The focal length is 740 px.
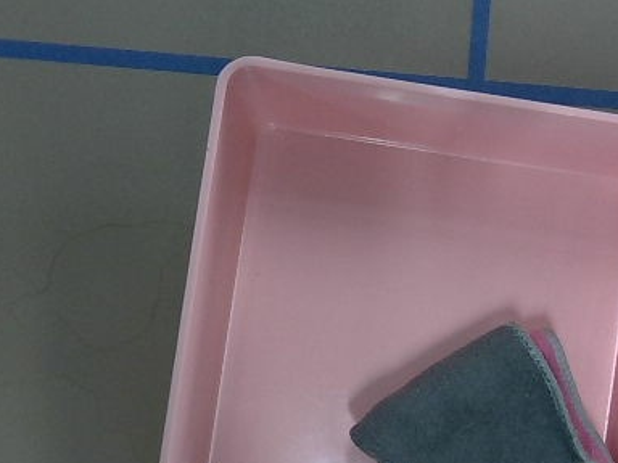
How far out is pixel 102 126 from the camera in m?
0.426

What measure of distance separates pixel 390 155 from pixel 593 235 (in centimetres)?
12.6

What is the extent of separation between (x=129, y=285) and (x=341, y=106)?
0.158 m

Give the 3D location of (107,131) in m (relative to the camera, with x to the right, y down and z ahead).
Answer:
(-0.113, -0.056, 0.426)

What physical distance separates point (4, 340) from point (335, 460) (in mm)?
197

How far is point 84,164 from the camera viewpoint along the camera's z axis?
0.426m

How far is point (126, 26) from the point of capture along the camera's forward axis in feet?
1.406

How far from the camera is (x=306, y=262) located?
421 millimetres

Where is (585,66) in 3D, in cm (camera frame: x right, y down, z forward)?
(16.0, -9.6, 42.7)

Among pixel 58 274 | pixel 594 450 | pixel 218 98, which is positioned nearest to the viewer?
pixel 218 98

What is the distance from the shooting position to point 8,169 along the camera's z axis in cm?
42.6

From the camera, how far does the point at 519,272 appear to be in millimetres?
421

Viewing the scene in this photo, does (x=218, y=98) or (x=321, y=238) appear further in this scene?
(x=321, y=238)

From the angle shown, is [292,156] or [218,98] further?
[292,156]

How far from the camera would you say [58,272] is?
16.69 inches

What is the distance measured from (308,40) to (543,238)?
0.176 meters

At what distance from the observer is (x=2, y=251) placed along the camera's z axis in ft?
1.392

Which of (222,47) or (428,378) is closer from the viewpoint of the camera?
(428,378)

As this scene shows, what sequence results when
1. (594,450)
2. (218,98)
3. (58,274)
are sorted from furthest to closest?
1. (58,274)
2. (594,450)
3. (218,98)

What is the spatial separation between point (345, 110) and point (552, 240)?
0.147m

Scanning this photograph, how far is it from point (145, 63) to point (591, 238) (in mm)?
273

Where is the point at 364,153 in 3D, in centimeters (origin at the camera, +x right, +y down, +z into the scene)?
(3.2, -4.4, 42.4)

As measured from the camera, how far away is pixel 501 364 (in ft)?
1.296
